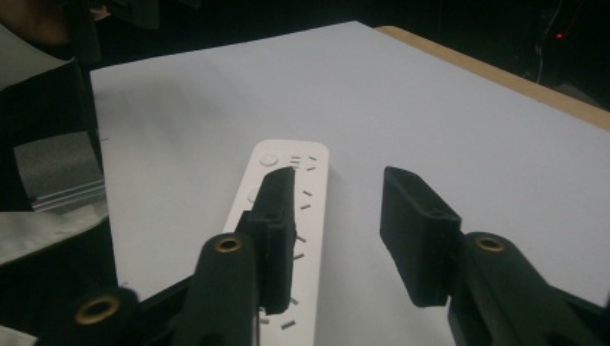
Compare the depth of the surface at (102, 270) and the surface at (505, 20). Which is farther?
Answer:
the surface at (505, 20)
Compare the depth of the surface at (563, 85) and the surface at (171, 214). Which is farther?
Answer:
the surface at (563, 85)
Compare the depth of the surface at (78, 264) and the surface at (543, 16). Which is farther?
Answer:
the surface at (543, 16)
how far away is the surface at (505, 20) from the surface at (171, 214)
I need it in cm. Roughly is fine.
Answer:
around 218 cm
